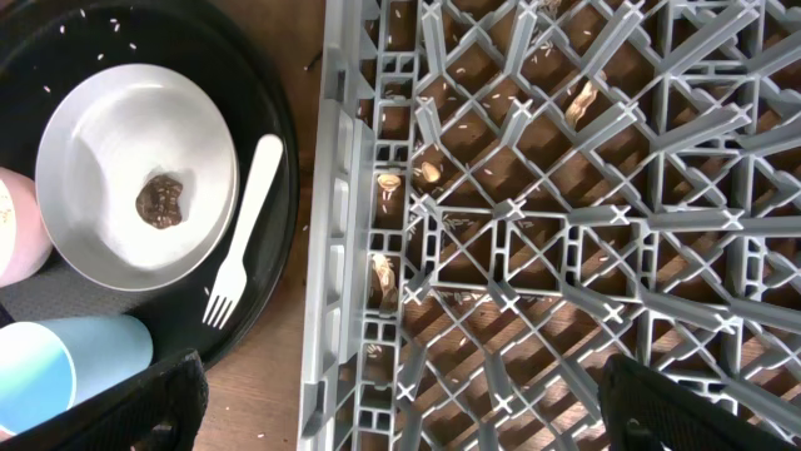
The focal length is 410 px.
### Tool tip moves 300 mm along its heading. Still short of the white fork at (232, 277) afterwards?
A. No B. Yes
A.

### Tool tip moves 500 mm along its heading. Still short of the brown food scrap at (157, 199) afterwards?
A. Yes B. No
B.

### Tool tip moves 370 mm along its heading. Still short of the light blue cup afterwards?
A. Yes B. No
B.

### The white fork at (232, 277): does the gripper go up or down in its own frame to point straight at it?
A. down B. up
A.

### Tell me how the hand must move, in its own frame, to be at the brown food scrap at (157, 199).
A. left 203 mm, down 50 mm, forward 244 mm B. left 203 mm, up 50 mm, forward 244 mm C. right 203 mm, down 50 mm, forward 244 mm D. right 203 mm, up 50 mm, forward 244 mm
A.

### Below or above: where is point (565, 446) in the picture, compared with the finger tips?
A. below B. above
A.

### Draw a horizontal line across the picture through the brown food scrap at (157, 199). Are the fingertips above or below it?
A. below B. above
A.

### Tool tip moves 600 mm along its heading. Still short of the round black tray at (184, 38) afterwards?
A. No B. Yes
A.

